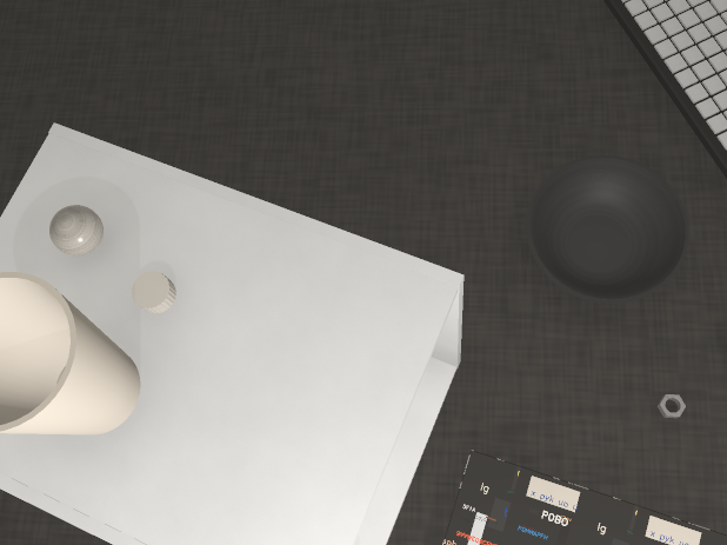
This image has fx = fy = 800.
Depth estimate for the cap at (x=153, y=292), please. (Unit: cm) Round it. Number only.
Answer:
50
Find the depth of the ball at (x=75, y=230). (Unit: cm) Round it. Number only.
Answer:
50
the cup at (x=40, y=361) further from lens than the nut at (x=666, y=411)
Answer:
no
how far away is point (x=124, y=44) from the camera in this shot
(Unit: cm) Round it. Number only.
Answer:
89
How far is point (x=675, y=75) from me, looking through this camera, in cm? Round it. Number only.
Answer:
79
How far back from the lens is point (x=638, y=39), in cm? Round it. Number only.
Answer:
81
